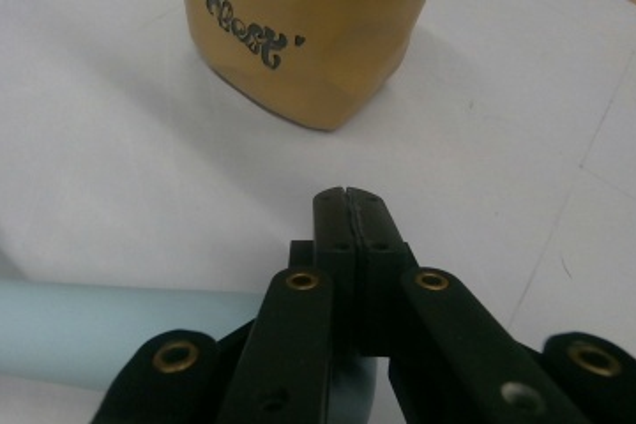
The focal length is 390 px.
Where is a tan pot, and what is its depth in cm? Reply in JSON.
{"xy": [308, 53], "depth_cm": 11.6}
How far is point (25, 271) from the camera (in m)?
0.108
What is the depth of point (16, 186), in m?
0.119
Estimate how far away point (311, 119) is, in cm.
14.0
